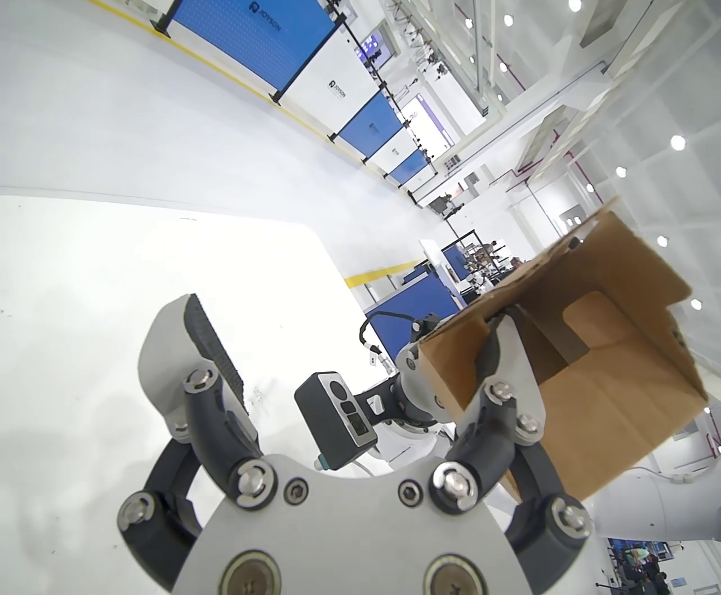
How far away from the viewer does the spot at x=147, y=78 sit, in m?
It's about 1.598 m away.
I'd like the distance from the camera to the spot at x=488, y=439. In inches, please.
Roughly 2.7 in from the viewpoint.
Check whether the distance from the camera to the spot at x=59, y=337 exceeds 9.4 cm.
Yes.
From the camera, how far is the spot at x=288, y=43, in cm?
255.5 cm from the camera.
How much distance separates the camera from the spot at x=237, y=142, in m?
2.060 m from the camera.
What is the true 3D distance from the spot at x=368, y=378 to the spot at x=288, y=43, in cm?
Somewhere around 347.8 cm.
